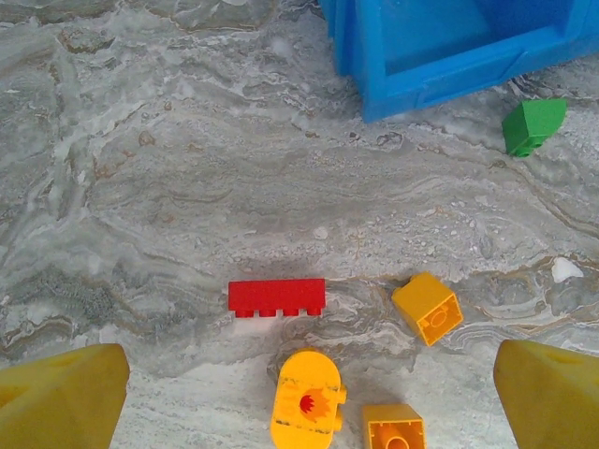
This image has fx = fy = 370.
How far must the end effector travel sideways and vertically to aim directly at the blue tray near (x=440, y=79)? 8.8 centimeters to the right, 5.4 centimeters up
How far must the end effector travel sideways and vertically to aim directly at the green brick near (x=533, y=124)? 16.2 centimeters to the right, 2.4 centimeters up
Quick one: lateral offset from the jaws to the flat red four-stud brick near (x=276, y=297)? 2.1 centimeters to the left
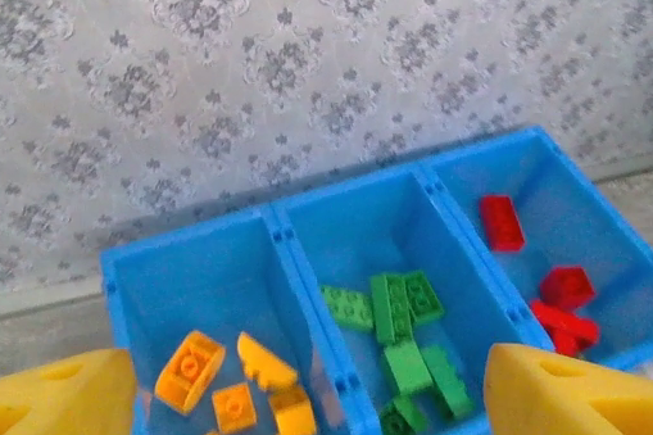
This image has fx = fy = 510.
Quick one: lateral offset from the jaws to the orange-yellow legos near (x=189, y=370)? 10.1 centimeters to the left
